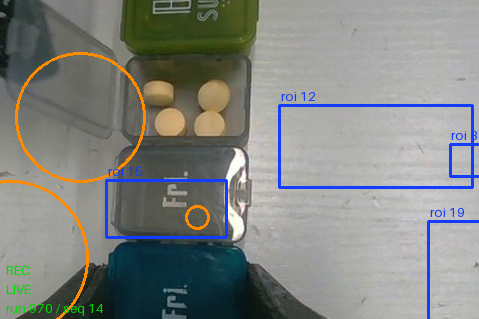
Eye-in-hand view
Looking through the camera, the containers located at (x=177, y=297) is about 13.2 centimeters away.
